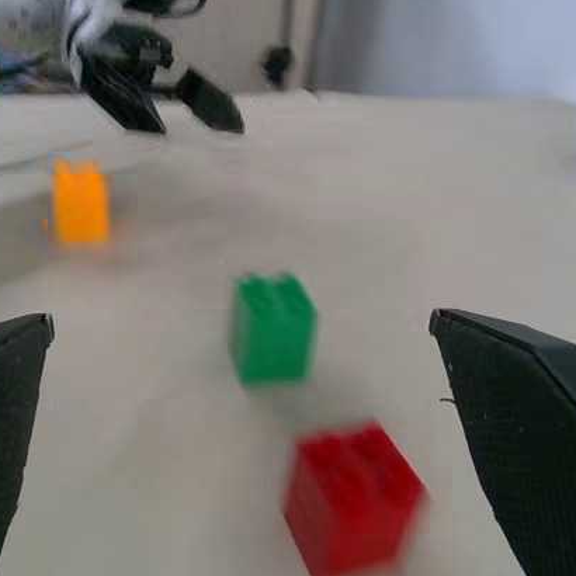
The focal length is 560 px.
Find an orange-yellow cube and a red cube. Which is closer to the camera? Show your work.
Orange-yellow cube: at (80, 203), depth ≈ 33.8 cm
Red cube: at (351, 500), depth ≈ 15.9 cm
Compare the depths: 15.9 < 33.8
Answer: red cube
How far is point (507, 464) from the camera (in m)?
0.079
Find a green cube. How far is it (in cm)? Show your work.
Location: (273, 326)
Edges: (274, 277), (274, 382)
Apparent size = 382 − 277 = 105 px
Physical size ≈ 4.8 cm
Depth = focal length × physical size ÷ apparent size = 560 × 4.8 ÷ 105 = 25.6 cm
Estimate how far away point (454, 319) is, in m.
0.098
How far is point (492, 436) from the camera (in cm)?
8.4
